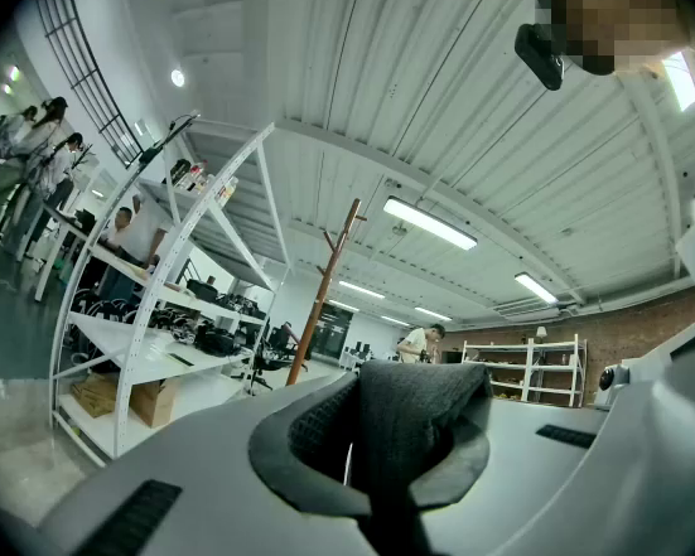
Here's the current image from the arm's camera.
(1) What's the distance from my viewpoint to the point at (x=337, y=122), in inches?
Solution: 61.0 inches, roughly.
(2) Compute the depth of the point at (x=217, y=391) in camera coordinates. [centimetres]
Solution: Roughly 158.7 centimetres.
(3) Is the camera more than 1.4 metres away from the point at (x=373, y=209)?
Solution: yes
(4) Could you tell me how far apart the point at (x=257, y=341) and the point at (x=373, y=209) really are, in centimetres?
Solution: Somewhere around 234.7 centimetres.
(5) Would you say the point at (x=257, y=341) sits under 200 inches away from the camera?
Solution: yes
